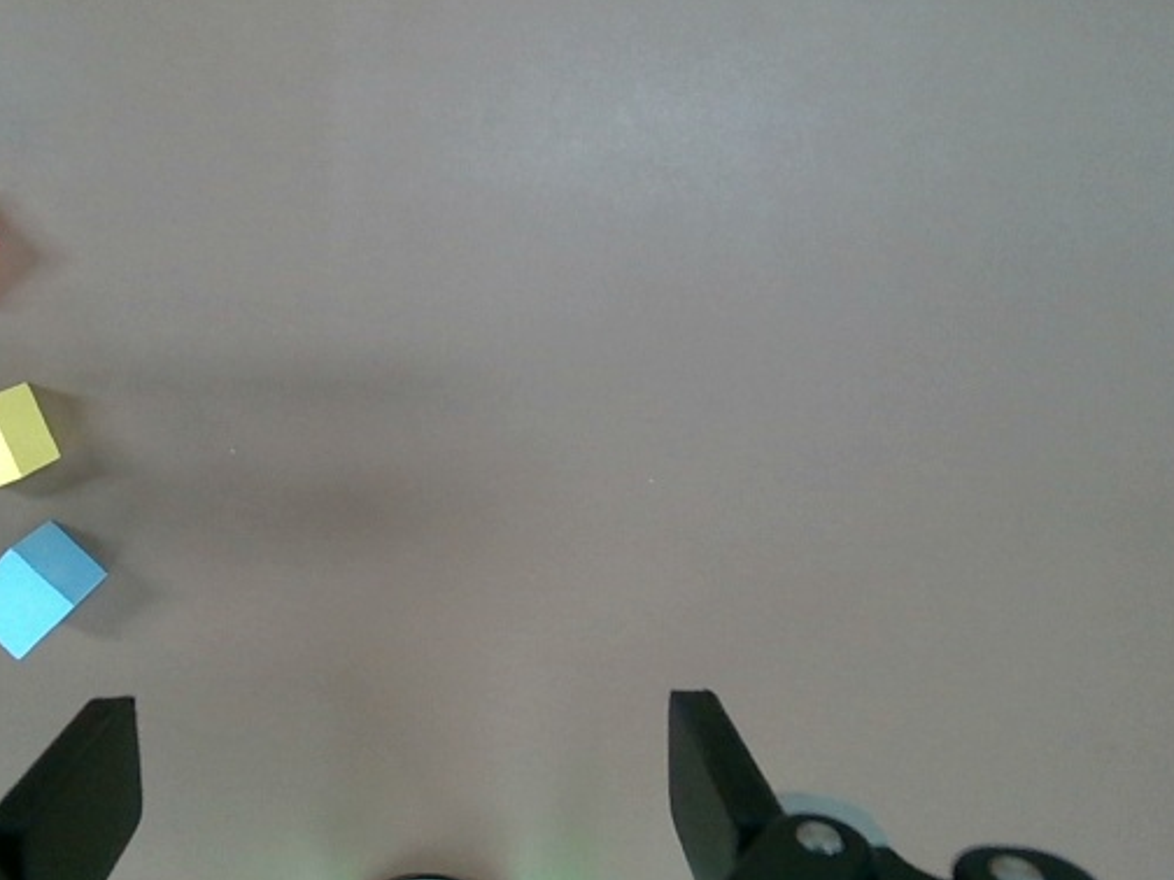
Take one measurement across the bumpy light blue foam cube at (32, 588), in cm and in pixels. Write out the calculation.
Physical span ~ 5.9 cm
Edges: (1, 557), (62, 618)
Apparent span = sqrt((62 - 1)**2 + (618 - 557)**2) = 86 px
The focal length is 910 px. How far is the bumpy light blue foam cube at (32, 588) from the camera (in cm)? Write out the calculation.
Distance = focal length * physical span / apparent span = 910 * 5.9 / 86 = 62.4 cm
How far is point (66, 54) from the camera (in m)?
0.62
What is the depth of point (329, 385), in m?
0.65
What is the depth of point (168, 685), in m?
0.70
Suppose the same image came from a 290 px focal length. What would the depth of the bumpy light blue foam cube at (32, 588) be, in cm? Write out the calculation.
Distance = focal length * physical span / apparent span = 290 * 5.9 / 86 = 19.9 cm
